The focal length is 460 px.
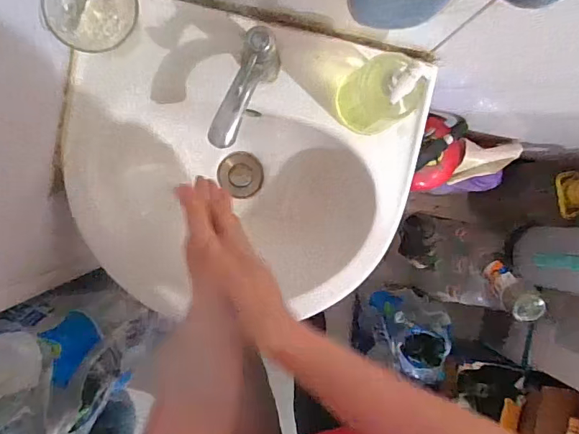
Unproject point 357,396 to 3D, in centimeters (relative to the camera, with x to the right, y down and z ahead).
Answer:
(6.0, 15.9, 40.7)

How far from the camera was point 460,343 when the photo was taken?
1.334 meters

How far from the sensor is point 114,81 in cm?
52.3

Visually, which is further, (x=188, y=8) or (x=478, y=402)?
(x=478, y=402)

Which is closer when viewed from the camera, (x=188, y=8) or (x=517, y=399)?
(x=188, y=8)

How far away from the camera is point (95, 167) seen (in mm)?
536

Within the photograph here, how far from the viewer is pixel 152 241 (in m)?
0.573

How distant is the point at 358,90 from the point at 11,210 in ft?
1.213

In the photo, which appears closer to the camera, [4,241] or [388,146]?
[4,241]

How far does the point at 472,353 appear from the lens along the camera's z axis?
1.303m

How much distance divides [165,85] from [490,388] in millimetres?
1028

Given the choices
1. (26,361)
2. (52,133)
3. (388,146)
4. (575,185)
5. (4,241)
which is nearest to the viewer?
(26,361)

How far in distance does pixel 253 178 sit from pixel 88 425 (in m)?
0.395

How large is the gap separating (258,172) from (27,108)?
29.8 cm

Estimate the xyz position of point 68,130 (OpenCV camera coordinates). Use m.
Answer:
(-0.248, -0.097, 0.514)

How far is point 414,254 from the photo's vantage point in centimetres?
114.8

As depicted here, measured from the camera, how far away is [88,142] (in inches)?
20.83

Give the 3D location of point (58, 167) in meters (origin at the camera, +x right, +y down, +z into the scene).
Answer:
(-0.261, -0.056, 0.517)

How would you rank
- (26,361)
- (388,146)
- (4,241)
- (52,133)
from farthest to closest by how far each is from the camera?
1. (388,146)
2. (52,133)
3. (4,241)
4. (26,361)

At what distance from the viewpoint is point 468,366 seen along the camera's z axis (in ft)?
3.736

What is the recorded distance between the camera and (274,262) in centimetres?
67.7

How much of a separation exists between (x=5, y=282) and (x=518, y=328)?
3.622 feet

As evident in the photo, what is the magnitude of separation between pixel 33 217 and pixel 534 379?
1111mm
